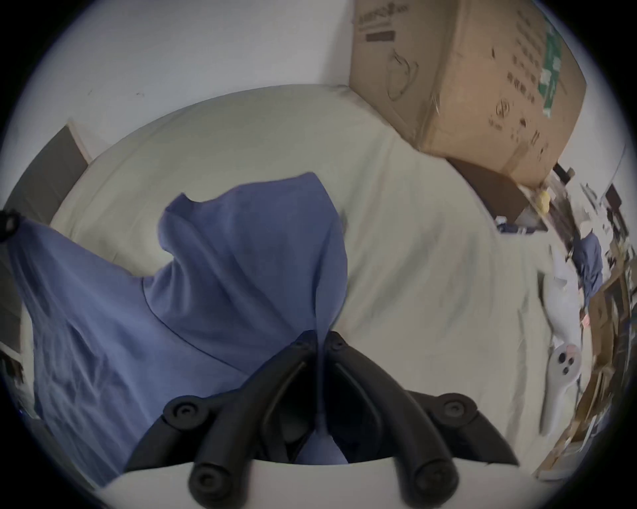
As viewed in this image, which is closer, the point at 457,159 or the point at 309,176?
the point at 309,176

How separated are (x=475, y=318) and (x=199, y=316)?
0.221m

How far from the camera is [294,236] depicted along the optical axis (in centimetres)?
14.6

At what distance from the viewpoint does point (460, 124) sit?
7.97 inches

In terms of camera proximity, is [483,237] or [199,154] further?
[199,154]

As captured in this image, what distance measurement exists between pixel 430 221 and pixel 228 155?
268 millimetres

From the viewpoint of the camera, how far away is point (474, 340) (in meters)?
0.110

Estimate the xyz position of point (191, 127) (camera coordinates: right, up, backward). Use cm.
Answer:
(-29.3, 29.5, -30.6)

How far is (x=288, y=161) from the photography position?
0.209 metres

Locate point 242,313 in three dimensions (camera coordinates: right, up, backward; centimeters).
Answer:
(-5.1, -4.0, -11.8)

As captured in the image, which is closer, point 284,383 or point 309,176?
point 284,383

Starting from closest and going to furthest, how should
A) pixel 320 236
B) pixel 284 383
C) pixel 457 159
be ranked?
pixel 284 383, pixel 320 236, pixel 457 159

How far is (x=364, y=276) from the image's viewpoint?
13.7cm

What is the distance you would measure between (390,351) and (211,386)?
0.121 m

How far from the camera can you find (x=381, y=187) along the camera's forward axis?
7.51 inches

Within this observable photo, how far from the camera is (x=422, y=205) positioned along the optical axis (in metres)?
0.181

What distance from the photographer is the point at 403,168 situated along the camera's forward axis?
0.714 feet

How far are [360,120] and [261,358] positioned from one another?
40.4cm

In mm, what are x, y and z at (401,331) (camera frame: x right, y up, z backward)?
(58, -53, -117)

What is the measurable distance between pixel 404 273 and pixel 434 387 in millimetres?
92

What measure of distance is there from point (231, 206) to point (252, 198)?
0.022 meters

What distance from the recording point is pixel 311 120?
0.953ft

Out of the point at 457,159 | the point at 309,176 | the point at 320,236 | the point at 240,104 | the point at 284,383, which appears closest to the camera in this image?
the point at 284,383
